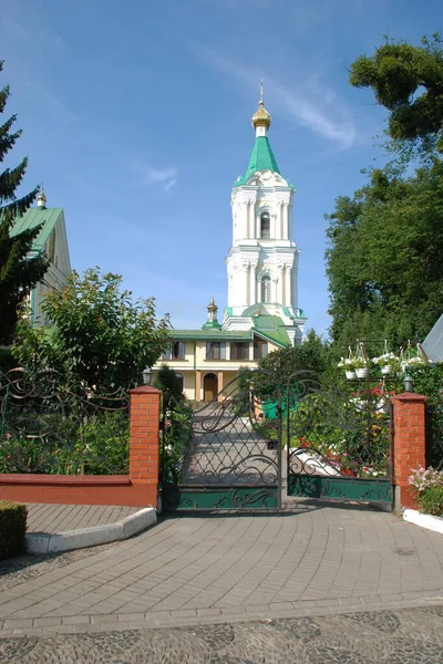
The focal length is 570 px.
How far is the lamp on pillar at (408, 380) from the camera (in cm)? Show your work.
Edge pixels: (407, 368), (407, 392)
Physical size ≈ 34.6 cm
Apparent size = 392 - 368 = 24 px
Depth = focal length * physical size / apparent size = 570 * 34.6 / 24 = 821.8 cm
